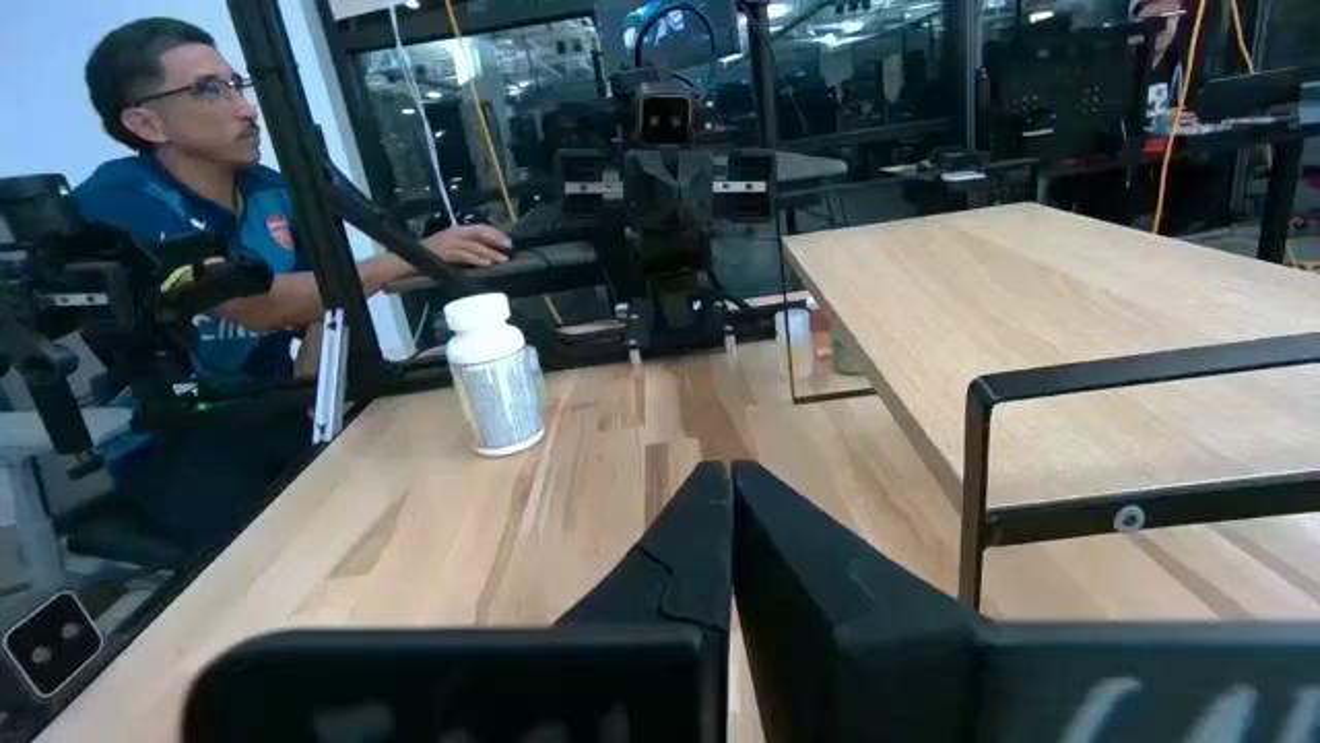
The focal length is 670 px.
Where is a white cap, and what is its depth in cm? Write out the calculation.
Pixel: (479, 310)
Edges: (447, 319), (509, 303)
Apparent span = √((509 - 447)² + (319 - 303)²) = 64 px
Real span ≈ 5.3 cm
Depth = focal length · real span / apparent span = 670 · 5.3 / 64 = 55.5 cm
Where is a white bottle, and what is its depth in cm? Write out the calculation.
Pixel: (487, 351)
Edges: (472, 295), (519, 449)
Apparent span = √((519 - 472)² + (449 - 295)²) = 161 px
Real span ≈ 14.0 cm
Depth = focal length · real span / apparent span = 670 · 14.0 / 161 = 58.3 cm
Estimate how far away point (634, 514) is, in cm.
46.6
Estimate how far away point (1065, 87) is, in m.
2.320
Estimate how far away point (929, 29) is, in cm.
332.8
